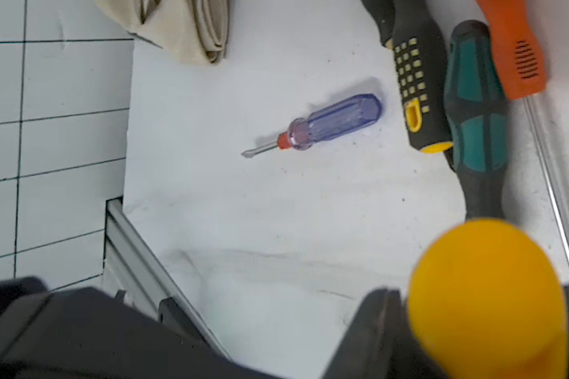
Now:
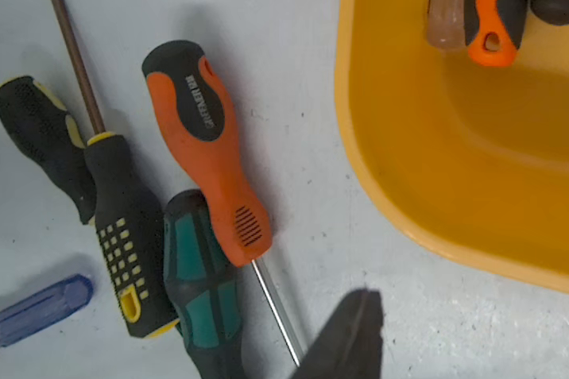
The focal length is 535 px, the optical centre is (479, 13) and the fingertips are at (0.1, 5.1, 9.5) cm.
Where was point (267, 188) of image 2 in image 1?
[544, 33]
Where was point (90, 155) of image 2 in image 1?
out of view
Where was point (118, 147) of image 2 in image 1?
out of view
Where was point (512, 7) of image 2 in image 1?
out of view
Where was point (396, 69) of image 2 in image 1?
out of view
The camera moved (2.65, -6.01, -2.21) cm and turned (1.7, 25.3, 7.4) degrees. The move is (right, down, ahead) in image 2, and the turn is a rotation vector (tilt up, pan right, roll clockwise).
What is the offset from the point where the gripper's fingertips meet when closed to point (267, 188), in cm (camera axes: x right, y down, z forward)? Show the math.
Match in image 1: (544, 33)
Lens distortion: small, but non-square pixels can throw off triangulation
Depth by eye ≈ 25.9 cm
Right of the camera ≈ -10.3 cm
Down from the camera ≈ 7.9 cm
From the fingertips = (right, down, depth) - fingertips = (-10.3, 7.9, 25.9) - (0.1, 5.1, 9.5) = (-10.4, 2.8, 16.4) cm
Between the fingers? no
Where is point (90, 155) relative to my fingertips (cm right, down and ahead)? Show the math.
Match in image 1: out of view, so can't triangulate
Depth by eye ≈ 26.5 cm
Right of the camera ≈ -19.3 cm
Down from the camera ≈ 6.6 cm
From the fingertips = (right, down, depth) - fingertips = (-19.3, 6.6, 26.5) - (0.1, 5.1, 9.5) = (-19.4, 1.5, 17.0) cm
Between the fingers? no
